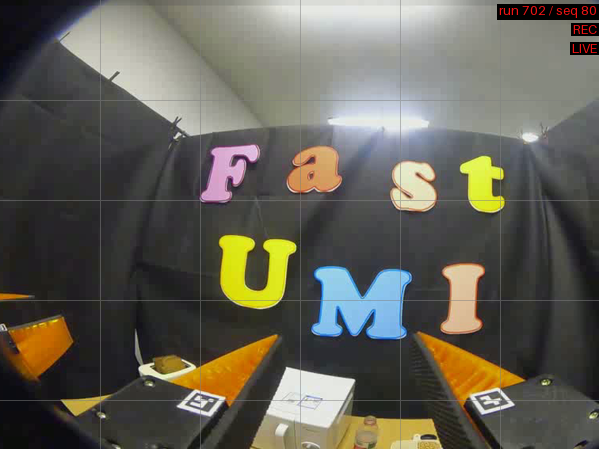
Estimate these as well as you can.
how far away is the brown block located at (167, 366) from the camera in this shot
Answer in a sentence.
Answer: I'd say 67.3 cm.
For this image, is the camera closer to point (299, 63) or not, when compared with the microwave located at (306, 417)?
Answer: No
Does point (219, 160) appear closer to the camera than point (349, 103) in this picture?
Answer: Yes
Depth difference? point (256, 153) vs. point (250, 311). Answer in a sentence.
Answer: It's 17.5 cm deeper.
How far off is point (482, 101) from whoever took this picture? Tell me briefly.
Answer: Approximately 165.4 cm.
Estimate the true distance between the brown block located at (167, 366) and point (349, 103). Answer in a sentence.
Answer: It's about 269.8 cm.
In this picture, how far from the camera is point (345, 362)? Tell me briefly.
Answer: Maybe 73.7 cm.
